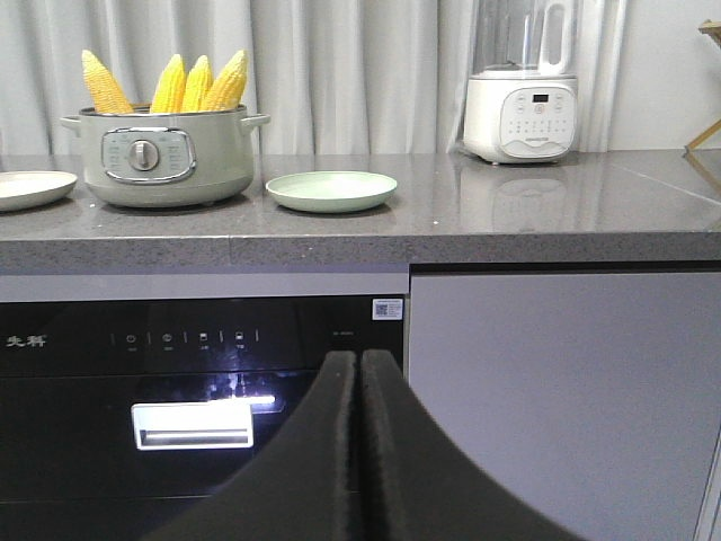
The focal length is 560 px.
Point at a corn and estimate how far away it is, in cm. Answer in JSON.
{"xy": [171, 83], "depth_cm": 90.6}
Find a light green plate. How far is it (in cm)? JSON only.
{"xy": [358, 188], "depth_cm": 87.9}
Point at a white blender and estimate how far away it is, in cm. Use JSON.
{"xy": [522, 85], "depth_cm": 105.5}
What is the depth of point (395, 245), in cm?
71.4
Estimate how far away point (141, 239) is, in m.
0.70
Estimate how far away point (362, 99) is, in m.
1.24
